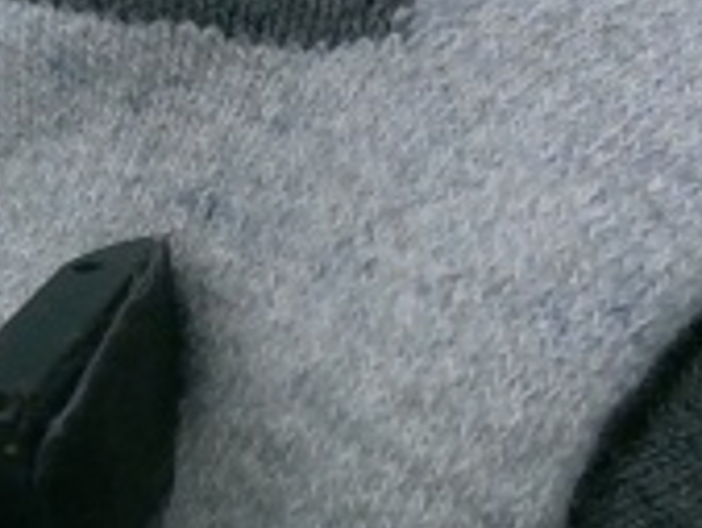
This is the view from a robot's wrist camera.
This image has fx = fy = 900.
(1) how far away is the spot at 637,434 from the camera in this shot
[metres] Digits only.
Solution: 0.088
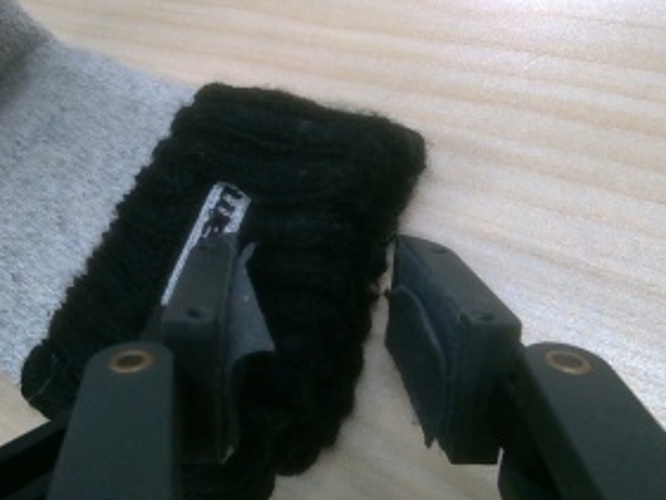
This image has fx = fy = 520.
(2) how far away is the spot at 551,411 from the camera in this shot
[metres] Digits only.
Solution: 0.063
